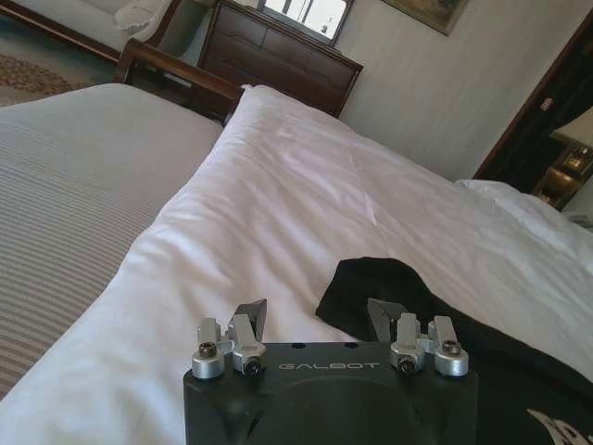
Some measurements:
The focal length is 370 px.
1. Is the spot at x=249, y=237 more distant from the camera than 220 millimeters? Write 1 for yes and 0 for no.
1
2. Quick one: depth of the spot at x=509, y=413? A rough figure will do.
319 millimeters
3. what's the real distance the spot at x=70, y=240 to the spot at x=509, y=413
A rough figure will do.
593 millimeters
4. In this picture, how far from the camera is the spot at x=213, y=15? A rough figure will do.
2591 millimeters
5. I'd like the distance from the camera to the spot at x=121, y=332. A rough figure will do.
253 millimeters
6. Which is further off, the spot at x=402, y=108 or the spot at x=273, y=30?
the spot at x=402, y=108
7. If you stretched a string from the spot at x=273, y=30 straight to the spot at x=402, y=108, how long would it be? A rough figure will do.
1382 millimeters
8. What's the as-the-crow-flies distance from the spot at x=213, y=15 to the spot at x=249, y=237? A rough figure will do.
2699 millimeters
